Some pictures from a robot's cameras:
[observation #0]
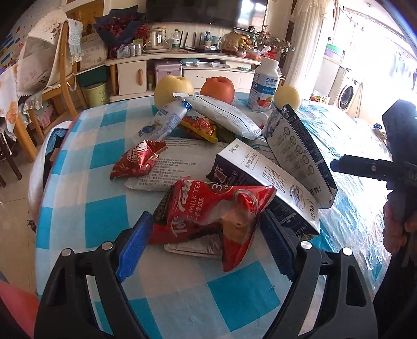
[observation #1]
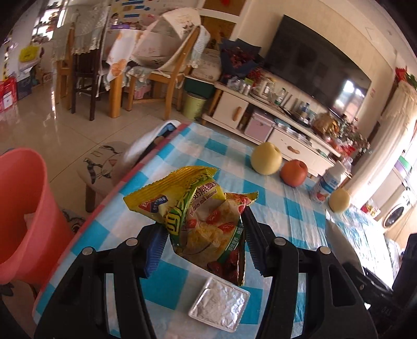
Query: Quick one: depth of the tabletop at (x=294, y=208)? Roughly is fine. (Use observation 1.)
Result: 13 inches
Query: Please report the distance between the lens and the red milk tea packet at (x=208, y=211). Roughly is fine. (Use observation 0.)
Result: 4 inches
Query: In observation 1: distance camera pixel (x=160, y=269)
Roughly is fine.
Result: 6 inches
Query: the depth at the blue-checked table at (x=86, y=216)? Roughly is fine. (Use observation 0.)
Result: 5 inches
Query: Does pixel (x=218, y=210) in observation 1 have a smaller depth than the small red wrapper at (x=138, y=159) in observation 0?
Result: Yep
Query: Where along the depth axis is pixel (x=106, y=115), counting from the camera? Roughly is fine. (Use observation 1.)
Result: 46 inches
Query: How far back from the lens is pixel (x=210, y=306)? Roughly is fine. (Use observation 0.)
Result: 4 inches
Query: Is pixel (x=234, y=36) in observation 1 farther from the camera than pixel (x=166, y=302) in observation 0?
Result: Yep
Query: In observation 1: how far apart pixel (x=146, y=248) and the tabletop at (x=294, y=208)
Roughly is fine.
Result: 14 inches
